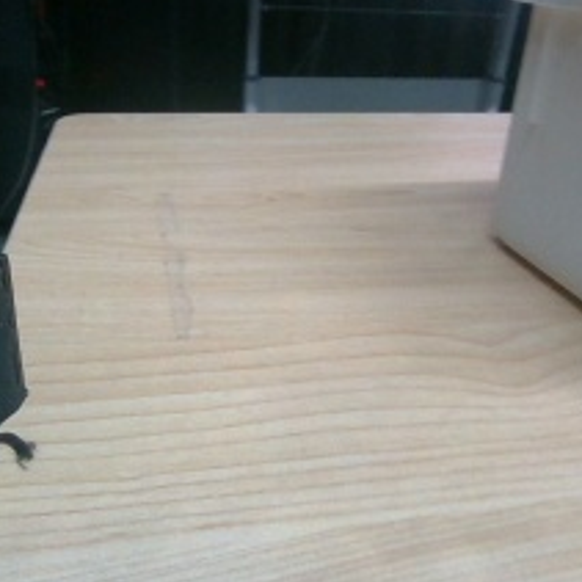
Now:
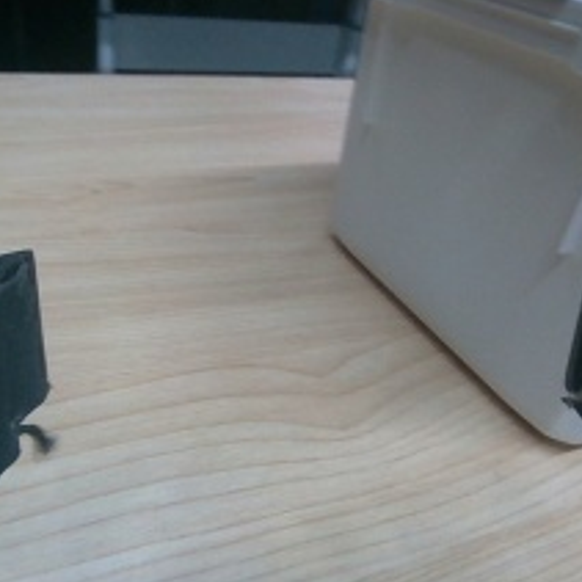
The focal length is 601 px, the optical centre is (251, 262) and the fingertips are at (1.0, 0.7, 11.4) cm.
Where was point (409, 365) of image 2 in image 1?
[579, 342]
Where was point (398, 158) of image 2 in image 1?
[563, 151]
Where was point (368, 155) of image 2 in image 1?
[532, 153]
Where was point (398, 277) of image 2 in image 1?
[564, 265]
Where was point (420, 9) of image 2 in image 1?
out of view
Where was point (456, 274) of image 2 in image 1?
out of view
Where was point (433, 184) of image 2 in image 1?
out of view
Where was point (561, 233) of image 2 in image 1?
out of view
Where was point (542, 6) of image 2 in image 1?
out of view
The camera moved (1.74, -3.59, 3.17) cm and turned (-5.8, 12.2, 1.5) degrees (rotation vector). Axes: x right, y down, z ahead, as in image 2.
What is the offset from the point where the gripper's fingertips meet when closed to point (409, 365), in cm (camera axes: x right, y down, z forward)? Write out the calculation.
In image 1: (579, 342)
Lens distortion: small
Without the rotation = (579, 342) rotated by (5.8, -12.2, -1.5) degrees = (427, 270)
Shift in y = 270 - 365 = -95 px
Pixels from centre = 270 - 262 = 8 px
Depth = (focal length * move down - pixels from centre * move ahead) / shift = (601 * (-3.59) - 8 * 3.17) / (-95) = (-2157.59 - 25.36) / (-95) = -2182.95 / (-95) = 23.0 cm
Right of the camera = (x - centre x) * depth / focal length = (409 - 251) * 23.0 / 601 = 6.0 cm
Down from the camera = (y - centre y) * depth / focal length = (365 - 262) * 23.0 / 601 = 3.9 cm
Offset = (right, down, depth) - fingertips = (6.0, 3.9, 23.0) - (1.0, 0.7, 11.4) = (5.0, 3.2, 11.6) cm
Between the fingers? no
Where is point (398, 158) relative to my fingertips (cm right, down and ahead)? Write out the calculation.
In image 1: (563, 151)
Lens distortion: small
Without the rotation = (563, 151) rotated by (5.8, -12.2, -1.5) degrees = (416, 92)
Shift in y = 92 - 158 = -66 px
Pixels from centre = 92 - 262 = -170 px
Depth = (focal length * move down - pixels from centre * move ahead) / shift = (601 * (-3.59) - (-170) * 3.17) / (-66) = (-2157.59 - (-538.9)) / (-66) = -1618.69 / (-66) = 24.5 cm
Right of the camera = (x - centre x) * depth / focal length = (398 - 251) * 24.5 / 601 = 6.0 cm
Down from the camera = (y - centre y) * depth / focal length = (158 - 262) * 24.5 / 601 = -4.2 cm
Offset = (right, down, depth) - fingertips = (6.0, -4.2, 24.5) - (1.0, 0.7, 11.4) = (5.0, -4.9, 13.1) cm
Between the fingers? no
